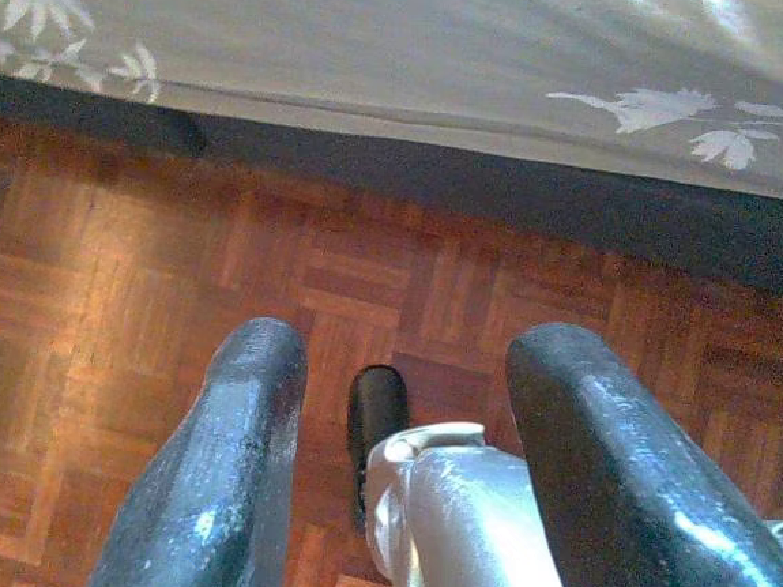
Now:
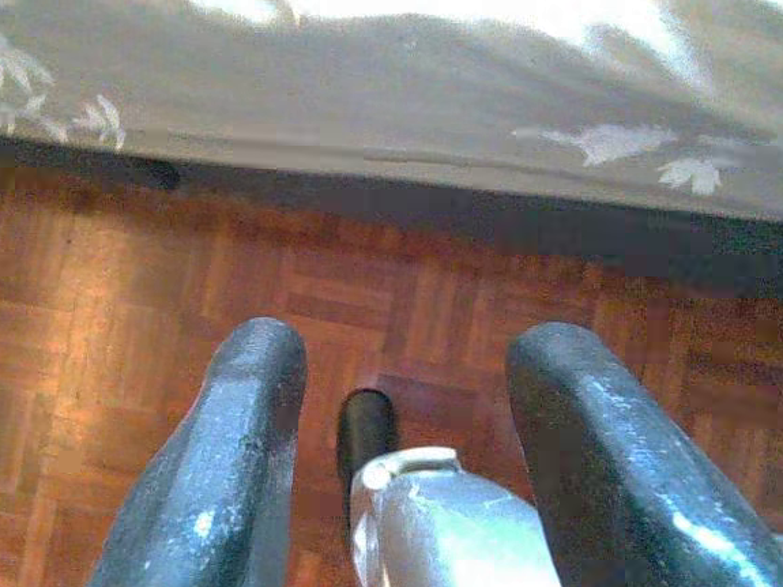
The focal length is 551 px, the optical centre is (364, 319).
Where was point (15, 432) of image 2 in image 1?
[29, 391]
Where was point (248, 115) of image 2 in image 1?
[284, 66]
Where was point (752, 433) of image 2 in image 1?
[767, 428]
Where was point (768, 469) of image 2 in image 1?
[781, 468]
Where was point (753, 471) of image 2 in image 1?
[765, 470]
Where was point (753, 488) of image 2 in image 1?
[764, 486]
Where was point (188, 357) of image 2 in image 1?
[204, 325]
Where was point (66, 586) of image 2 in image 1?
[71, 546]
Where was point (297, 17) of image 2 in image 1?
out of view
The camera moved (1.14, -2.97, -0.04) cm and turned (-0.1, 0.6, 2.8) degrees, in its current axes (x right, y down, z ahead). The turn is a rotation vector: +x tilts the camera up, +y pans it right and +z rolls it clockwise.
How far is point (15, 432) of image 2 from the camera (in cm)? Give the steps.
Same point in image 1: (29, 391)
Lens distortion: small
Without the rotation = (29, 391) rotated by (0.1, -0.6, -2.8) degrees = (25, 407)
Disparity in y = 407 - 432 = -25 px
Pixels from centre = 407 - 319 = 88 px
Depth = (focal length * move down - pixels from centre * move ahead) / disparity = (551 * (-2.97) - 88 * (-0.04)) / (-25) = (-1636.47 - (-3.52)) / (-25) = -1632.95 / (-25) = 65.3 cm
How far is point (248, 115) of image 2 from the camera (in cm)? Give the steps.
Same point in image 1: (284, 66)
Lens distortion: small
Without the rotation = (284, 66) rotated by (0.1, -0.6, -2.8) degrees = (266, 69)
Disparity in y = 69 - 115 = -46 px
Pixels from centre = 69 - 319 = -250 px
Depth = (focal length * move down - pixels from centre * move ahead) / disparity = (551 * (-2.97) - (-250) * (-0.04)) / (-46) = (-1636.47 - 10) / (-46) = -1646.47 / (-46) = 35.8 cm
